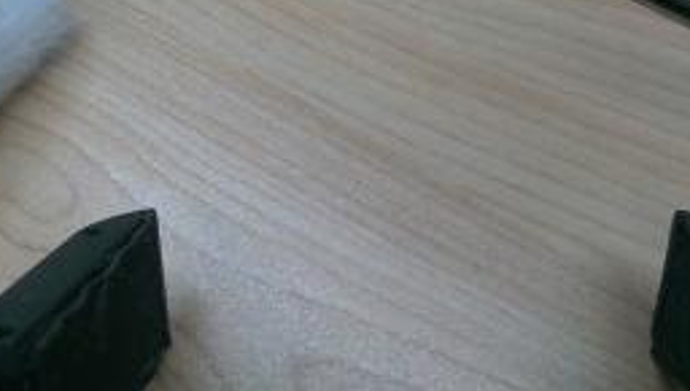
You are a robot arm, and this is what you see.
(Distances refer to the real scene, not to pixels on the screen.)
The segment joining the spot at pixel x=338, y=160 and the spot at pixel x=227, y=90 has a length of 30 millimetres.
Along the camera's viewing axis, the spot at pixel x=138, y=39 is 135 millimetres out.
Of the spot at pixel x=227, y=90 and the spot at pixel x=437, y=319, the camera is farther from the spot at pixel x=227, y=90.
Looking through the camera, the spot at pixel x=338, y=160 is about 118 millimetres away.
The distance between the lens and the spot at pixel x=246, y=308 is 104 millimetres.
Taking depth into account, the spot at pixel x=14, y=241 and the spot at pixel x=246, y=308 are 47 millimetres apart.
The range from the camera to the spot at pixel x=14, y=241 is 112 millimetres.
